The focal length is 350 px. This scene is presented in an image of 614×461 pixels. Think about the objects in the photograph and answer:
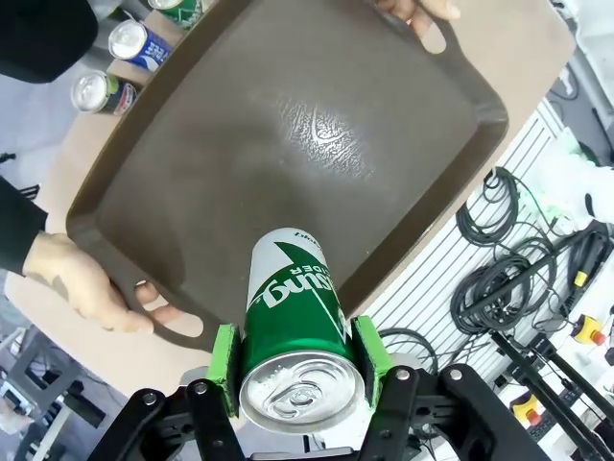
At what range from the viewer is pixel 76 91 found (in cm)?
33.6

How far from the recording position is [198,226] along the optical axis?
1.126ft

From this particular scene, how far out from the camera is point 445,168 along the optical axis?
32.9 cm

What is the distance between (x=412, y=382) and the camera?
3.99 inches

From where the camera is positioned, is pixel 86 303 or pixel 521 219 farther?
pixel 521 219

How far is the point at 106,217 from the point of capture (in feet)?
1.10

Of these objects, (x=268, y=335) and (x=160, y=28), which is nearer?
(x=268, y=335)

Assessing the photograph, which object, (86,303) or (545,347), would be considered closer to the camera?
(86,303)

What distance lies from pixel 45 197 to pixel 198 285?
389mm

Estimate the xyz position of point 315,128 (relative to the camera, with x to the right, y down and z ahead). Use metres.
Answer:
(0.010, -0.100, 0.321)

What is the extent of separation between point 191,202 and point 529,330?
3.086 ft

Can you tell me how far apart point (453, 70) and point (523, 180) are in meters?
0.54

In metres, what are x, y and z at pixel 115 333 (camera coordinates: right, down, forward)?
(-0.363, 0.191, 0.581)

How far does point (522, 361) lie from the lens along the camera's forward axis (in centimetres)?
64.4

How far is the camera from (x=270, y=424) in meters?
0.12

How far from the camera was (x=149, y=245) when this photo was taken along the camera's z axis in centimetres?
34.5

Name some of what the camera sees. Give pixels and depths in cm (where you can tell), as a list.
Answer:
- tray [289, 144]: 32.5 cm
- green can [295, 327]: 12.8 cm
- floor [55, 144]

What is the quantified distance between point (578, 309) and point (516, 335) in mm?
217
